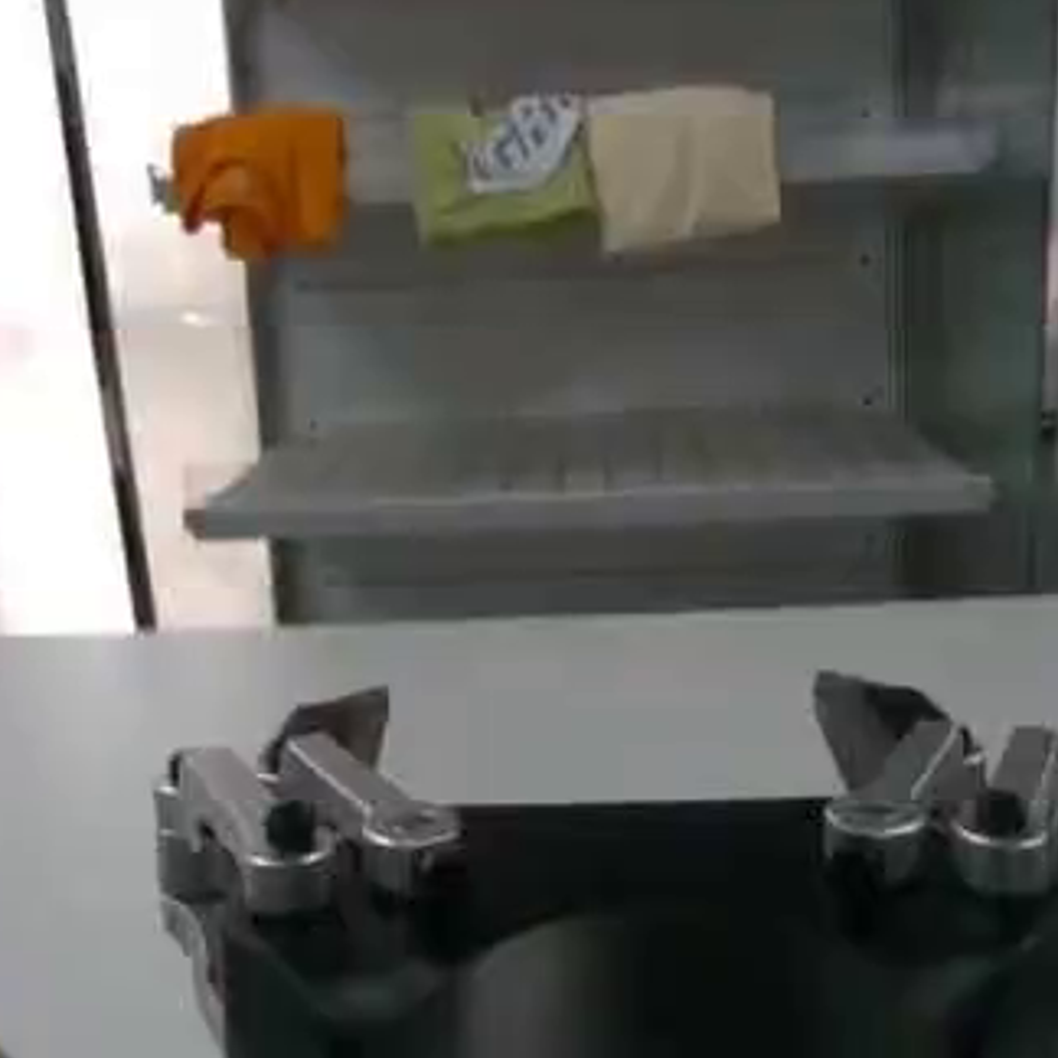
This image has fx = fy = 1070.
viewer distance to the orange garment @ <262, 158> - 109.7 cm.
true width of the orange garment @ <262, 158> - 18.1 cm.
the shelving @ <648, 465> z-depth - 126.8 cm.
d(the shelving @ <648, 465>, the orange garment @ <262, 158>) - 54.4 cm.
